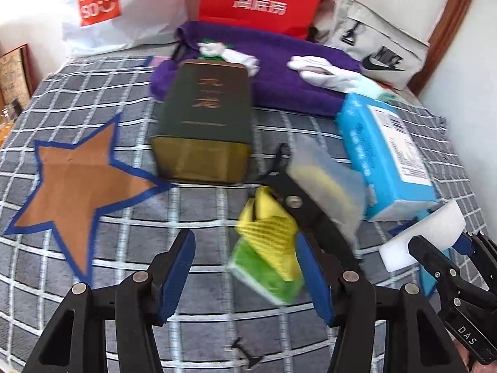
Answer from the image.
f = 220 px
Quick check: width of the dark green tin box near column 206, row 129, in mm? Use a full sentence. Measured across, the dark green tin box near column 206, row 129 comes to 78 millimeters.
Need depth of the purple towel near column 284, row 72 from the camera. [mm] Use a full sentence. The camera sees the purple towel near column 284, row 72 at a depth of 336 millimeters.
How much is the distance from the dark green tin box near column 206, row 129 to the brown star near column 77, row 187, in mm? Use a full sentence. Between the dark green tin box near column 206, row 129 and the brown star near column 77, row 187, the distance is 144 millimeters.
